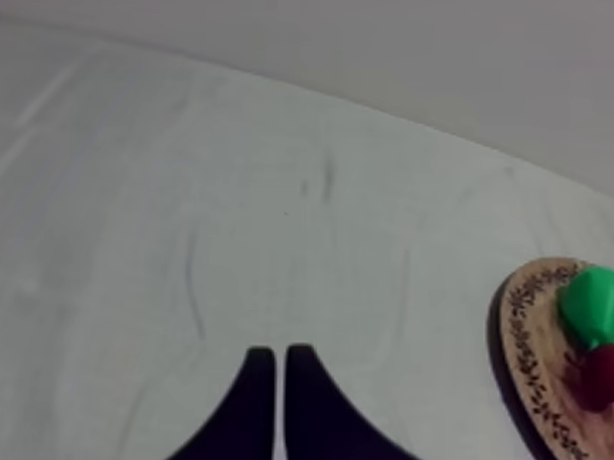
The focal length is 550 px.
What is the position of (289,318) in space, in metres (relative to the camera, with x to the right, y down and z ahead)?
(-0.012, 0.062, 0.380)

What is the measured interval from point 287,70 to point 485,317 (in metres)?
0.39

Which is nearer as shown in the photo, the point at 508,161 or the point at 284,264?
the point at 284,264

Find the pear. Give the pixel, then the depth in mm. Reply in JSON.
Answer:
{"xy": [594, 303], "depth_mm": 425}

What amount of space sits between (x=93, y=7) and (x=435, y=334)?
55.0 cm

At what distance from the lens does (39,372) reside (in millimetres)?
288

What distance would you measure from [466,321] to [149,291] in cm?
24.6

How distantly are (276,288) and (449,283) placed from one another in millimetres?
156

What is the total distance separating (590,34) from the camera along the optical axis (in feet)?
1.98

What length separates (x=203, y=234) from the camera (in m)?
0.42

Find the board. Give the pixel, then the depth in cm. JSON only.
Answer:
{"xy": [526, 318], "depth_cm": 43.7}

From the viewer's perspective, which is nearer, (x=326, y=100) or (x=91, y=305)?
(x=91, y=305)

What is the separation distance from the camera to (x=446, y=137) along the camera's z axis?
26.95 inches

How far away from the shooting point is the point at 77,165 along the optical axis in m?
0.43

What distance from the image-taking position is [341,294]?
1.345 feet

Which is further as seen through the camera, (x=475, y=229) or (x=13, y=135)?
(x=475, y=229)

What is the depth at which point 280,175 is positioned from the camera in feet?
1.66

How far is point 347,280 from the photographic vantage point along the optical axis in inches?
16.66

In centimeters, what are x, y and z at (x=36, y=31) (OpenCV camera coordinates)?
(-33.7, -25.4, 60.0)
